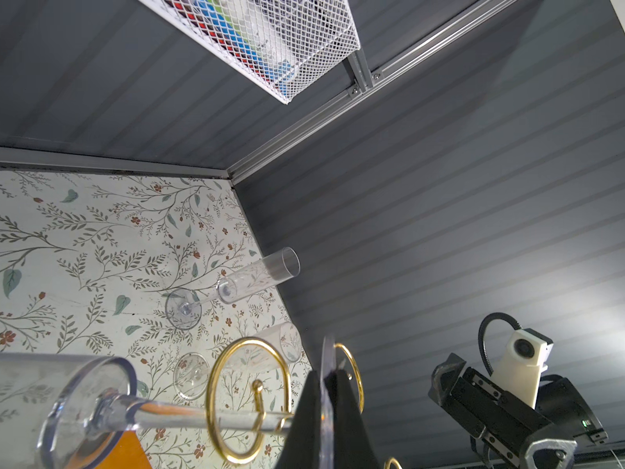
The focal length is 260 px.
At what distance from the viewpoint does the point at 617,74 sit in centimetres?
50.3

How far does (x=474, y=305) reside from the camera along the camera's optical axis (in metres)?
0.656

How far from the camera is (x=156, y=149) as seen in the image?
1.822 ft

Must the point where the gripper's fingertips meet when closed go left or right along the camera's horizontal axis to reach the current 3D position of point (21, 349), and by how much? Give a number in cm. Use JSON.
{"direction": "left", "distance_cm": 32.9}

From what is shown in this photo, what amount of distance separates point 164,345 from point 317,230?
0.462 metres

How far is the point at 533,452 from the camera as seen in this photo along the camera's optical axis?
0.238 meters

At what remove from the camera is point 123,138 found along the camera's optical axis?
48.0 cm

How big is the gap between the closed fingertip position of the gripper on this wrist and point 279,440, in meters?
0.598

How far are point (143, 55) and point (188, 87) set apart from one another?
3.46 inches

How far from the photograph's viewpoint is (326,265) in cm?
78.5

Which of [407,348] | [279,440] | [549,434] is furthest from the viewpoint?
[407,348]

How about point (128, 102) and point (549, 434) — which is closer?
point (549, 434)

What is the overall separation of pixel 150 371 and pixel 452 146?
2.435 feet

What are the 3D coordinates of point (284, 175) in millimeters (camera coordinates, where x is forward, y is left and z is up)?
(793, 80, 164)

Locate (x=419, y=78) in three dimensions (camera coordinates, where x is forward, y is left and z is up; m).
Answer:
(0.632, -0.265, 0.357)

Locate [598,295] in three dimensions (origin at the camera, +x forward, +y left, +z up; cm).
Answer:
(56.2, -65.3, -12.9)

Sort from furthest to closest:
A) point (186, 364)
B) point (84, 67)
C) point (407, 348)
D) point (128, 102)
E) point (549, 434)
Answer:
point (407, 348) → point (186, 364) → point (128, 102) → point (84, 67) → point (549, 434)

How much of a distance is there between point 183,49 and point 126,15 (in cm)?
7.4

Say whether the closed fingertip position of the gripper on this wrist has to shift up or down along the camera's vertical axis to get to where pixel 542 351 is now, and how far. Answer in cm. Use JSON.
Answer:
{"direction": "down", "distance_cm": 8.0}

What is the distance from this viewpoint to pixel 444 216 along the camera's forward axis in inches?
25.69

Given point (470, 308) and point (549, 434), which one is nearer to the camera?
point (549, 434)

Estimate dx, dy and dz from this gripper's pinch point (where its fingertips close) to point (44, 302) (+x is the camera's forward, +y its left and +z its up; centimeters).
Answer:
(24.8, 33.4, -2.7)

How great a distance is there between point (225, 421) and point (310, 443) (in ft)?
0.187

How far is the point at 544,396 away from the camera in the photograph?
1.124ft

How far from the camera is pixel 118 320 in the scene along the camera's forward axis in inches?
15.82

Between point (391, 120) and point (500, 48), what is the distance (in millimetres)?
268

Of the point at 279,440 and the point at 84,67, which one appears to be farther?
the point at 279,440
